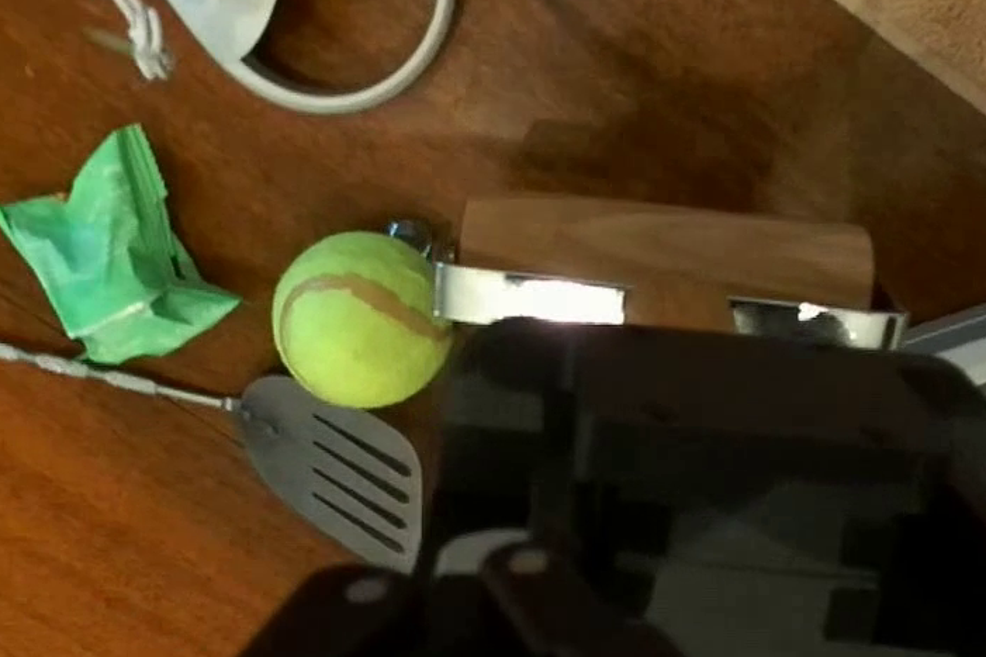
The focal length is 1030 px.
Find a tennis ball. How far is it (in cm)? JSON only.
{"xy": [359, 334], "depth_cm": 34.6}
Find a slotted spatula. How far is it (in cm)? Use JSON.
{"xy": [335, 460], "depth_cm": 40.3}
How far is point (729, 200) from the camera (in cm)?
38.8
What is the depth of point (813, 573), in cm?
15.0
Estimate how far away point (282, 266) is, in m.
0.40
